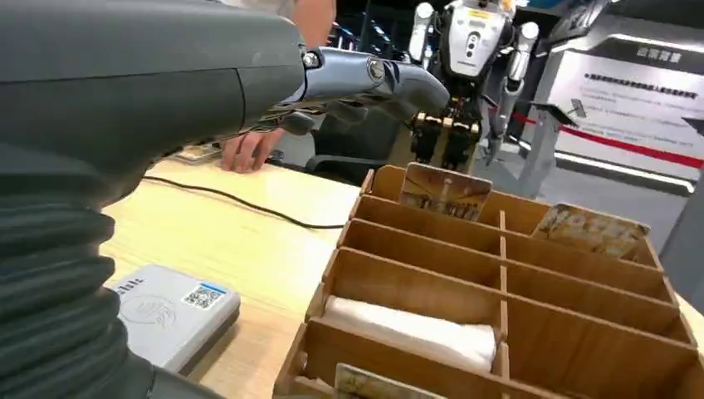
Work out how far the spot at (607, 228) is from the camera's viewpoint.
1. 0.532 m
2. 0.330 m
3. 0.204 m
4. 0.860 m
3

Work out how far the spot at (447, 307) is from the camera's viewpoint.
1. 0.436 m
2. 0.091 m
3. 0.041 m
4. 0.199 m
4

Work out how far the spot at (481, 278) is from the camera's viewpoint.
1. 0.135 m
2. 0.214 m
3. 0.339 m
2

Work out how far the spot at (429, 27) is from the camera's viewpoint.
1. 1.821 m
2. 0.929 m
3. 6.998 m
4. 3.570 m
1

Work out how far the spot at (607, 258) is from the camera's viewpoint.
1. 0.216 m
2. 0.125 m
1

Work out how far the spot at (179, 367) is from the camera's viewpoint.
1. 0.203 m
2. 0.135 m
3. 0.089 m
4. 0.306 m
1

